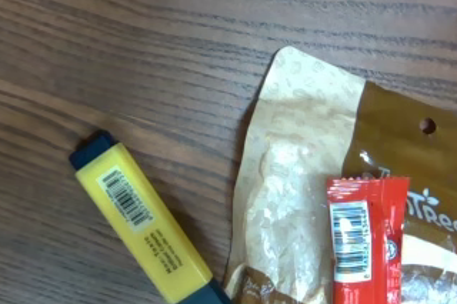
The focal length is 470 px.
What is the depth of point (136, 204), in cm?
20.8
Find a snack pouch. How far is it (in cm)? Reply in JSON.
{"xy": [336, 127], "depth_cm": 20.5}
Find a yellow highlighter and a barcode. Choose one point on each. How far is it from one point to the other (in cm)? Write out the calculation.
Yellow highlighter: at (113, 180), depth ≈ 20.7 cm
Barcode: at (352, 234), depth ≈ 18.7 cm
Difference across the image ≈ 10.1 cm
Depth difference = 20.7 − 18.7 = 2.0 cm
Distance = √(difference across the image² + depth difference²) = √(10.1² + 2.0²) = 10.3 cm
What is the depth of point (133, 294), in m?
0.234
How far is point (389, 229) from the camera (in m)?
0.190
